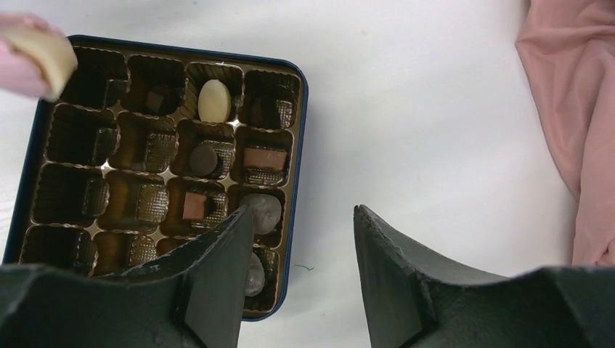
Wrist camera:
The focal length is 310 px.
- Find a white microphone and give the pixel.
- Not visible
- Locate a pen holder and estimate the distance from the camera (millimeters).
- No pen holder visible
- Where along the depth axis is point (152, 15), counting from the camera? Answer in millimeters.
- Approximately 285 mm
